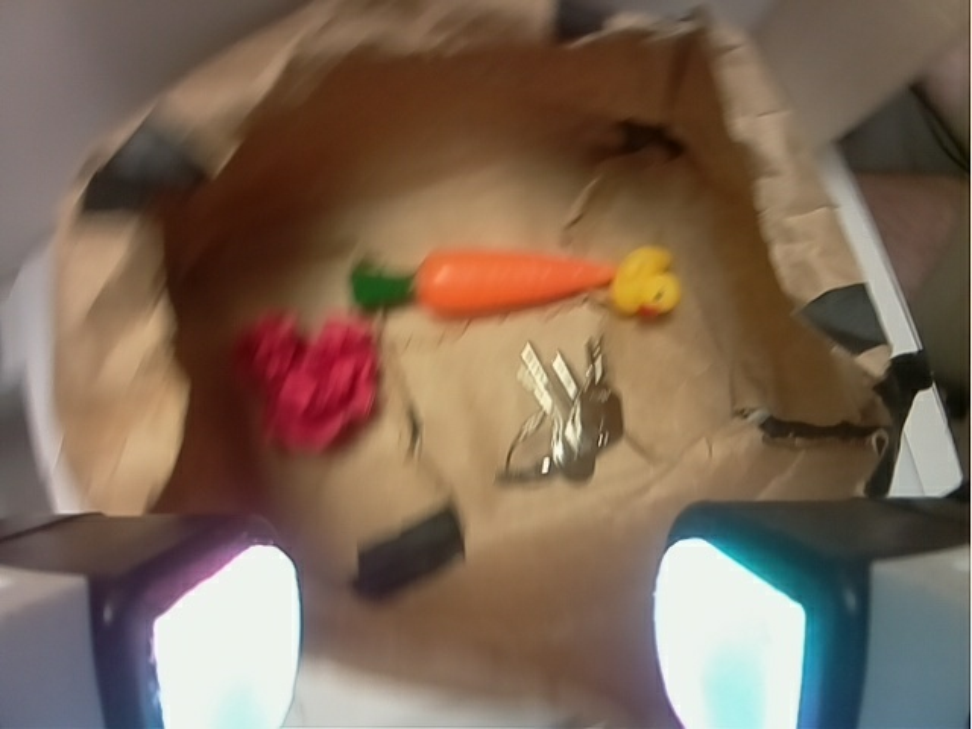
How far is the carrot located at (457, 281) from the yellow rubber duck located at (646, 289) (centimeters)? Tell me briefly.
Close to 8.5 cm.
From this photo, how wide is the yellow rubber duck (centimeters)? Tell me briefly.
Something like 2.9 cm.
